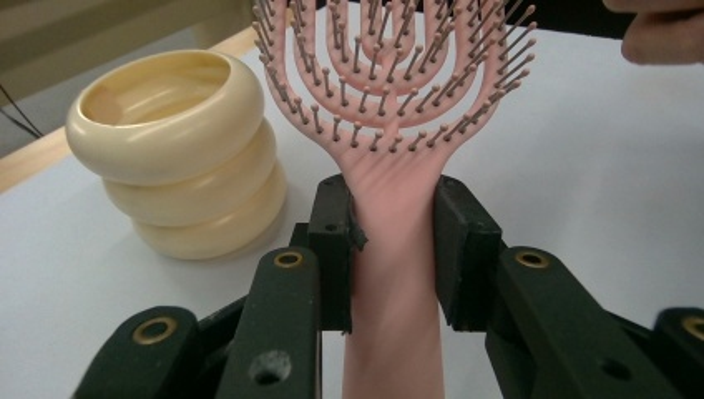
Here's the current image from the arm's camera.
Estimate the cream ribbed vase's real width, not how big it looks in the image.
Around 3.7 in

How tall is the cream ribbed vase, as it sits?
Around 3.9 in

